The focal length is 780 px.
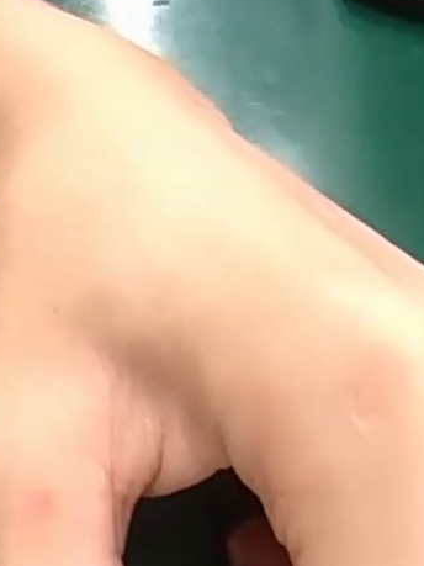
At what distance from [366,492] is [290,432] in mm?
11

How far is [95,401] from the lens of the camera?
109mm

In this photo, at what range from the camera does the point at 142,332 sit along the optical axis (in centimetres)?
10.6

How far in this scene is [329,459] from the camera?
0.083 meters

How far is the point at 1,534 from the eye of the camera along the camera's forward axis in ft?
0.338

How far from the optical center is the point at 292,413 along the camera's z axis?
8.6 cm

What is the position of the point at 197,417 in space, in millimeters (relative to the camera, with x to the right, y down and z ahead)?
(-2, 17, 98)

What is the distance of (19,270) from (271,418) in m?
0.052

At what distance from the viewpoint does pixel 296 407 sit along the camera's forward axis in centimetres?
8.6

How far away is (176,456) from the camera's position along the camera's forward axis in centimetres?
10.7

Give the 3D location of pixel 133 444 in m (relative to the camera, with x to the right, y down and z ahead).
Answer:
(-0.011, 0.023, 0.108)

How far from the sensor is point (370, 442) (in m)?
0.082

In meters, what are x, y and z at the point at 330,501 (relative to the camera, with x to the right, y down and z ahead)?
(0.013, 0.024, 0.083)

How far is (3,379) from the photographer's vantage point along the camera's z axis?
0.113 m
